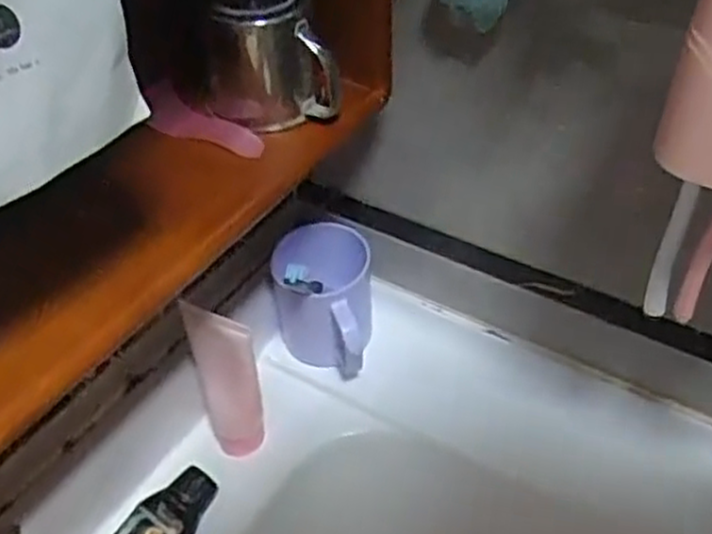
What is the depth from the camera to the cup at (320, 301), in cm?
65.3
